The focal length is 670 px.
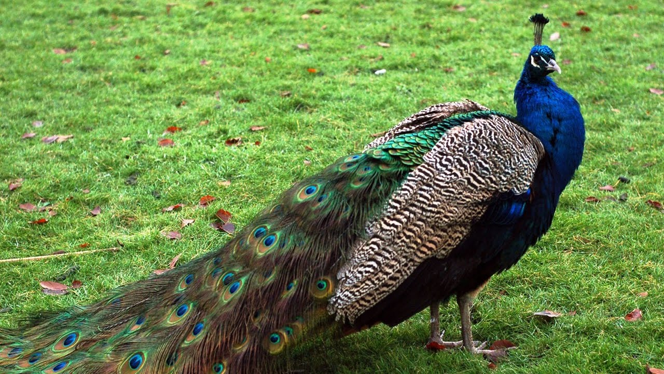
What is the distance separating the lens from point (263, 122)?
20.6 feet

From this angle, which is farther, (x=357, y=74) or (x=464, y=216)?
(x=357, y=74)

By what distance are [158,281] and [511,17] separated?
675cm

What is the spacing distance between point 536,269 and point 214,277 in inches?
84.2

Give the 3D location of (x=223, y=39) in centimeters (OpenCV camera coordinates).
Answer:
(-135, -184, 830)

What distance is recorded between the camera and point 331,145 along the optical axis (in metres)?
5.85

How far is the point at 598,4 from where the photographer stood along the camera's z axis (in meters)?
8.98

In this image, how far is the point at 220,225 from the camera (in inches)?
187

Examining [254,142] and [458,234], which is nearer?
[458,234]

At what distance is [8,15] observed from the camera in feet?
30.1

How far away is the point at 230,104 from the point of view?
263 inches

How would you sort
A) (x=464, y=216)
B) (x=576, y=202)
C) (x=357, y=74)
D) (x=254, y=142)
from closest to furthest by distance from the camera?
(x=464, y=216) < (x=576, y=202) < (x=254, y=142) < (x=357, y=74)

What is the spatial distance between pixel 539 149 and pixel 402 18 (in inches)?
227

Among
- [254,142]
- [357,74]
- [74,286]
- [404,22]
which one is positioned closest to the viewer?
[74,286]

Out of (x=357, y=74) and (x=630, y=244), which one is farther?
(x=357, y=74)

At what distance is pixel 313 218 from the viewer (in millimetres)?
3010

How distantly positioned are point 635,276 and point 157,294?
2801 mm

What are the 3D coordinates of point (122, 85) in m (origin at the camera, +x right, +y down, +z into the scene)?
(-2.27, -1.09, 7.18)

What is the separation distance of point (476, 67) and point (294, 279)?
201 inches

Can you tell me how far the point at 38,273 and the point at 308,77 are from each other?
150 inches

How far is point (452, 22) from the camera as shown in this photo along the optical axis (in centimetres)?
855

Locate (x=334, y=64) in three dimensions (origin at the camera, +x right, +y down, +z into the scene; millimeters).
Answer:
(32, -1384, 7508)

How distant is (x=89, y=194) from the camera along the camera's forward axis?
5.18m
